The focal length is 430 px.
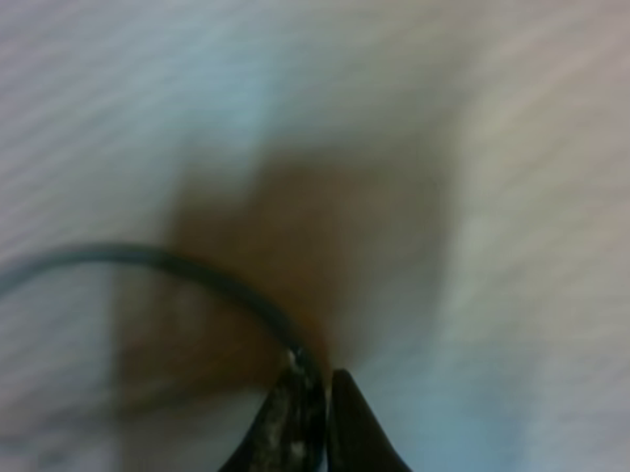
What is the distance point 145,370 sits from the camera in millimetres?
98

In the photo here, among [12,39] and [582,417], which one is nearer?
[12,39]

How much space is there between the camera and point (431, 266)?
0.327 ft

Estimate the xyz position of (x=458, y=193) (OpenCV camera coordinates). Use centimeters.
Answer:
(3.3, -1.0, 9.8)

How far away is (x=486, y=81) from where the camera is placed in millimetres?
95

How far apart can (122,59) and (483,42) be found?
0.078 metres

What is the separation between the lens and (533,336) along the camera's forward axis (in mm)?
104

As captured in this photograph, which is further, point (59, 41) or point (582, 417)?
point (582, 417)

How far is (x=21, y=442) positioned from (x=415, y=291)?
9.6 cm

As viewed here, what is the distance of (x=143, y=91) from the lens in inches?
3.55

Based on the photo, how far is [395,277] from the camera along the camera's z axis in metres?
0.099

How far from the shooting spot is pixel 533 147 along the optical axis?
98mm

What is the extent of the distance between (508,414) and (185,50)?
0.115 metres

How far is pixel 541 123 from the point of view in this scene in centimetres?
9.7

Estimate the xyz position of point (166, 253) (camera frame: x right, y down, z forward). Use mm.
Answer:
(-33, 4, 95)

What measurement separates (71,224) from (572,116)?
0.116 meters
